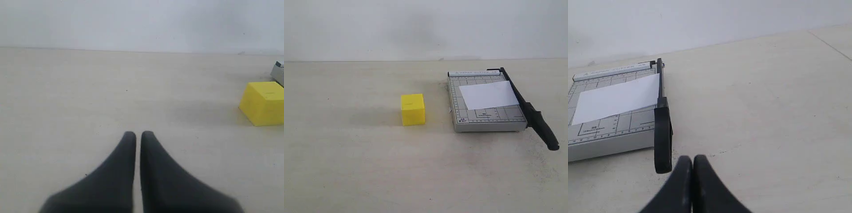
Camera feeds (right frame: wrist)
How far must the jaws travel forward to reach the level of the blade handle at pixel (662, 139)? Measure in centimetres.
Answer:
15.1
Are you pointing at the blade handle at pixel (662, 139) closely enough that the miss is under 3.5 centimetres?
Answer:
no
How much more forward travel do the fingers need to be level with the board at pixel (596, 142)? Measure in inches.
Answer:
8.3
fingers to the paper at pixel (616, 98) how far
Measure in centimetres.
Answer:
35.3
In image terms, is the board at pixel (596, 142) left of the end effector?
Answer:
yes
